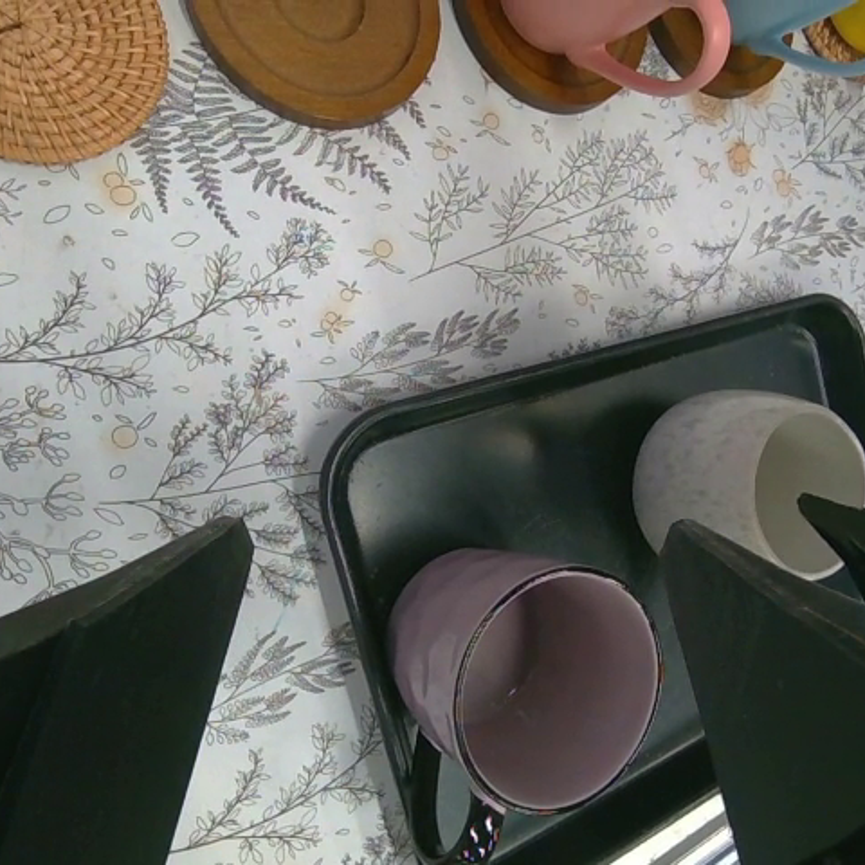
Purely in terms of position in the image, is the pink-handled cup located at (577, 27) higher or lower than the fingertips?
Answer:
In the image, the pink-handled cup located at (577, 27) appears higher than the fingertips.
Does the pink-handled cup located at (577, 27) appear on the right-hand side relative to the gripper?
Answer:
yes
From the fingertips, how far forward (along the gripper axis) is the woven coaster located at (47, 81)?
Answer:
Roughly 7 inches.
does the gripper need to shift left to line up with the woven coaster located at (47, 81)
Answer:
yes
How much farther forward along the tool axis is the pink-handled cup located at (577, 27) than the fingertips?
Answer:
10 inches more.
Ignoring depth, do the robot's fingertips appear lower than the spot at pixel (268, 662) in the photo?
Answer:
No.
